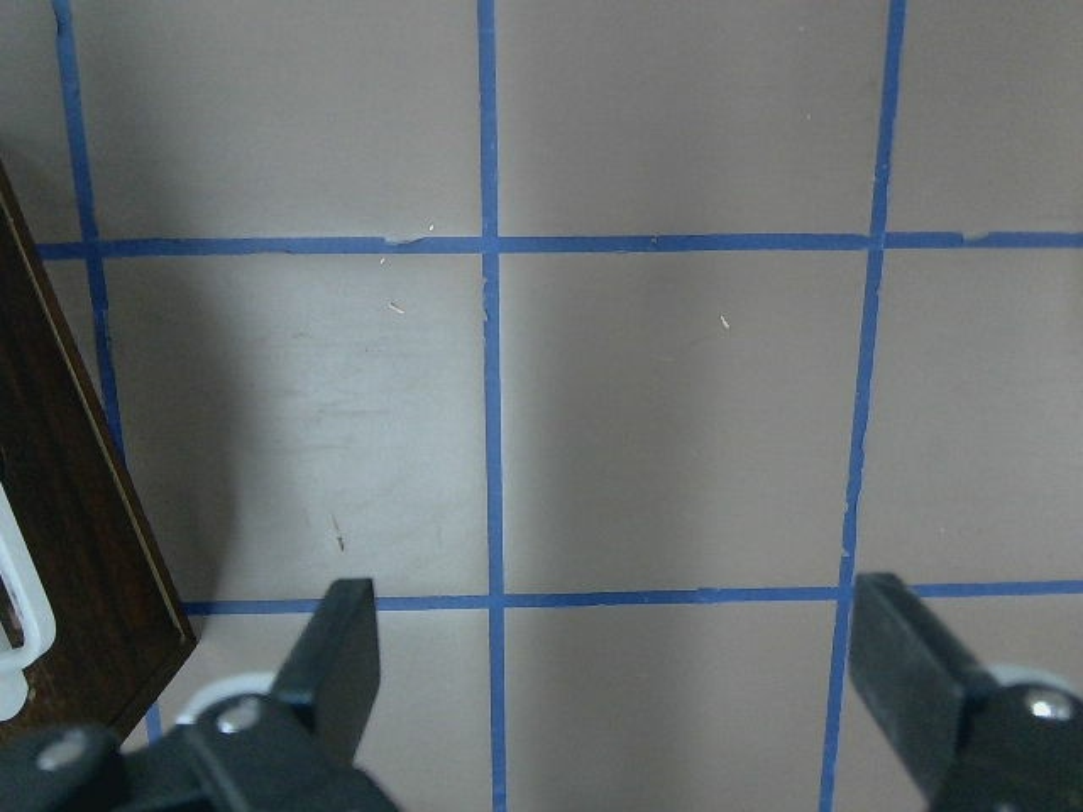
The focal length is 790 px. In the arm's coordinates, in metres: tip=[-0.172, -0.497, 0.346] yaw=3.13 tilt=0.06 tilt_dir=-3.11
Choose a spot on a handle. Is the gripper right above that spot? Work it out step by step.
Handle: pixel (17, 565)
Where the gripper would land: (555, 354)
Error right in the image ≈ -0.236 m
Error up in the image ≈ -0.063 m
Image right, in the arm's axes = (cos(yaw), sin(yaw)) = (cos(3.13), sin(3.13)) = (-1.000, 0.012)
Image up, in the arm's axes = (-sin(yaw), cos(yaw)) = (-0.012, -1.000)
Move = error right × image right + error up × image up = -0.236 × (-1.000, 0.012) + (-0.063) × (-0.012, -1.000) = (0.237, 0.060) m
New position = tip + move = (-0.172, -0.497) + (0.237, 0.060) = (0.065, -0.437) m
Length of the move = √(0.237² + 0.060²) = 0.244 m
Lined up (within 0.02 m)? 0.244 ≥ 0.02, so no
